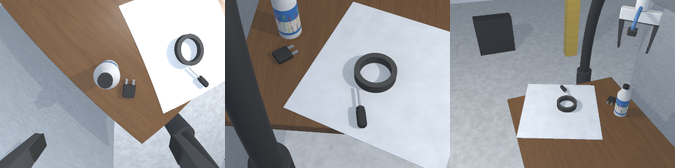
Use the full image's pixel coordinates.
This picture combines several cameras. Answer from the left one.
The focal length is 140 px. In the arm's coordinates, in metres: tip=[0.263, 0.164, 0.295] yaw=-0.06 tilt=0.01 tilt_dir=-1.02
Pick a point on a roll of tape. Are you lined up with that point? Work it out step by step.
Roll of tape: pixel (198, 49)
Going straight down, the gripper lands at: (111, 85)
Offset right in the image ≈ 0.287 m
Offset up in the image ≈ 0.084 m
Image right, in the arm's axes = (cos(yaw), sin(yaw)) = (cos(-0.06), sin(-0.06)) = (0.998, -0.060)
Image up, in the arm's axes = (-sin(yaw), cos(yaw)) = (0.060, 0.998)
Move = offset right × image right + offset up × image up = 0.287 × (0.998, -0.060) + 0.084 × (0.060, 0.998) = (0.291, 0.067) m
Target = tip + move = (0.263, 0.164) + (0.291, 0.067) = (0.554, 0.231) m
Distance to move = √(0.291² + 0.067²) = 0.299 m
Lined up (within 0.02 m)? 0.299 ≥ 0.02, so no
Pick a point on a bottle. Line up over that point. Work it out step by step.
Bottle: pixel (107, 77)
Going straight down, the gripper lands at: (111, 85)
Offset right in the image ≈ -0.007 m
Offset up in the image ≈ 0.024 m
Image right, in the arm's axes = (cos(yaw), sin(yaw)) = (cos(-0.06), sin(-0.06)) = (0.998, -0.060)
Image up, in the arm's axes = (-sin(yaw), cos(yaw)) = (0.060, 0.998)
Move = offset right × image right + offset up × image up = -0.007 × (0.998, -0.060) + 0.024 × (0.060, 0.998) = (-0.006, 0.024) m
Target = tip + move = (0.263, 0.164) + (-0.006, 0.024) = (0.257, 0.188) m
Distance to move = √((-0.006)² + 0.024²) = 0.025 m
Lined up before moving (within 0.02 m)? 0.025 ≥ 0.02, so no
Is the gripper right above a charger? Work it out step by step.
Charger: pixel (128, 89)
Going straight down, the gripper lands at: (111, 85)
Offset right in the image ≈ 0.049 m
Offset up in the image ≈ -0.045 m
Image right, in the arm's axes = (cos(yaw), sin(yaw)) = (cos(-0.06), sin(-0.06)) = (0.998, -0.060)
Image up, in the arm's axes = (-sin(yaw), cos(yaw)) = (0.060, 0.998)
Move = offset right × image right + offset up × image up = 0.049 × (0.998, -0.060) + (-0.045) × (0.060, 0.998) = (0.046, -0.048) m
Target = tip + move = (0.263, 0.164) + (0.046, -0.048) = (0.309, 0.116) m
Distance to move = √(0.046² + (-0.048)²) = 0.066 m
Lined up (within 0.02 m)? 0.066 ≥ 0.02, so no
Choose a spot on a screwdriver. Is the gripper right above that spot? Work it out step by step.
Screwdriver: pixel (201, 79)
Going straight down, the gripper lands at: (111, 85)
Offset right in the image ≈ 0.297 m
Offset up in the image ≈ -0.014 m, after correcting for the viewing angle (in raw pixels, the point is above the landing spot)
Image right, in the arm's axes = (cos(yaw), sin(yaw)) = (cos(-0.06), sin(-0.06)) = (0.998, -0.060)
Image up, in the arm's axes = (-sin(yaw), cos(yaw)) = (0.060, 0.998)
Move = offset right × image right + offset up × image up = 0.297 × (0.998, -0.060) + (-0.014) × (0.060, 0.998) = (0.296, -0.032) m
Target = tip + move = (0.263, 0.164) + (0.296, -0.032) = (0.559, 0.132) m
Distance to move = √(0.296² + (-0.032)²) = 0.298 m
Lined up (within 0.02 m)? 0.298 ≥ 0.02, so no
